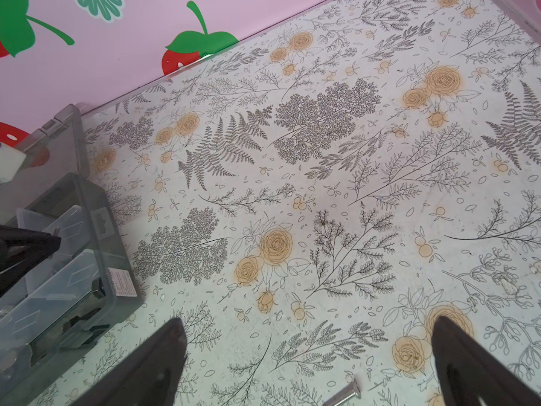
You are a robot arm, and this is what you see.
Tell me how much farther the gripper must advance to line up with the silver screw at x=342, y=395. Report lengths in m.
0.061 m.

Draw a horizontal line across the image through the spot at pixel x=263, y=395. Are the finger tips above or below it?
Above.

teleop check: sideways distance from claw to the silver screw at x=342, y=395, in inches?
Right 1.1 in.

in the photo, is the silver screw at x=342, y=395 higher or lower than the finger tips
Lower.

